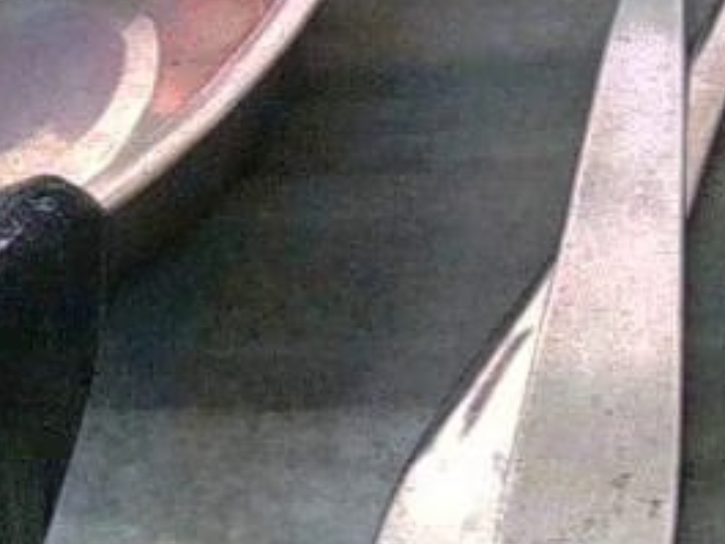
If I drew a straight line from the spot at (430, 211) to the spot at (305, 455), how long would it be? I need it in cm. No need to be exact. 3
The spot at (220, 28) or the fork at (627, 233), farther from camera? spot at (220, 28)
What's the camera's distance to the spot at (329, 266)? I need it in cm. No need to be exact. 13
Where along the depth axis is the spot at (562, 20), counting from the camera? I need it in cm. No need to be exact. 15
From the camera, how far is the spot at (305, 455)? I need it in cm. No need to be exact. 12
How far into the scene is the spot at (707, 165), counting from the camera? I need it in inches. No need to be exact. 5
